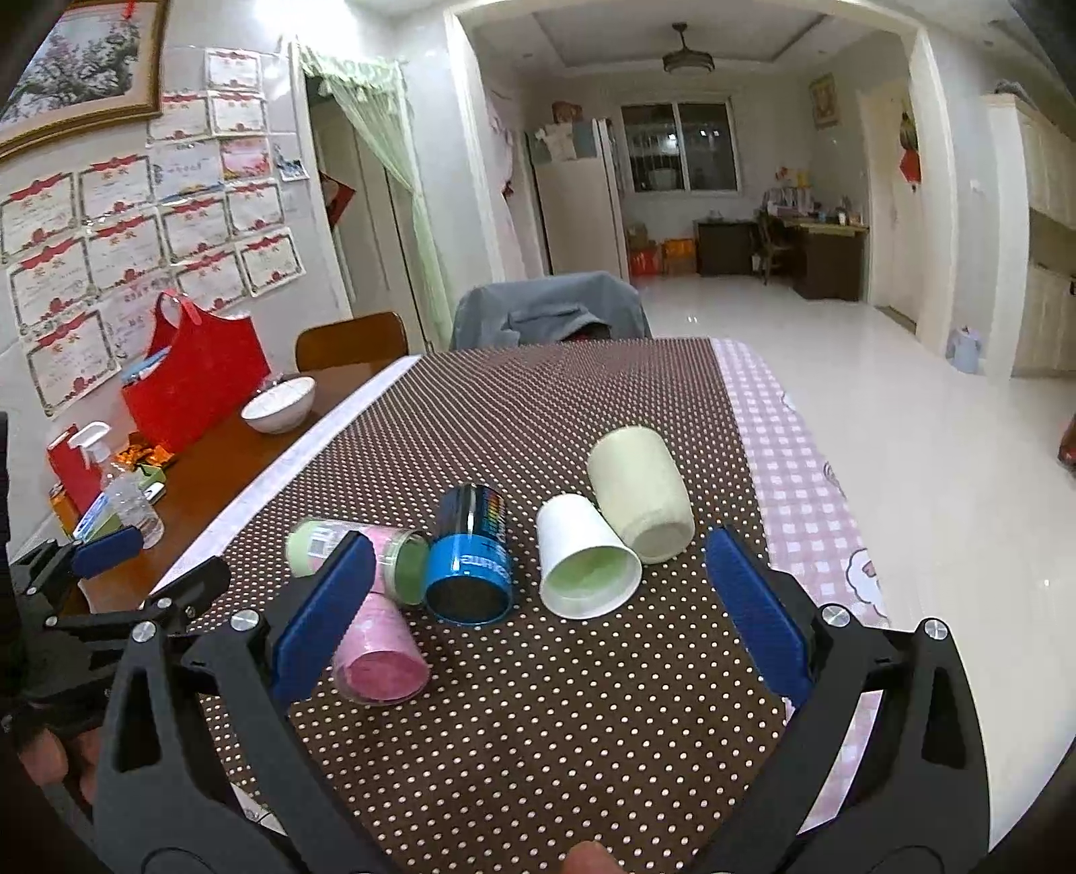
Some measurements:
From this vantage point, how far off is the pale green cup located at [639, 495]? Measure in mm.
309 mm
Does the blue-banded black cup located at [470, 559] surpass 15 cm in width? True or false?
false
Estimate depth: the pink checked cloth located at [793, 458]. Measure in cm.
39.6 cm
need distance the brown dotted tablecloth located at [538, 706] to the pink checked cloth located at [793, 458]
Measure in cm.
35.9 cm
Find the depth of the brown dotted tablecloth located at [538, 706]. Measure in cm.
22.7 cm
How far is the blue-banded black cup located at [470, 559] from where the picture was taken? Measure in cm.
28.0 cm
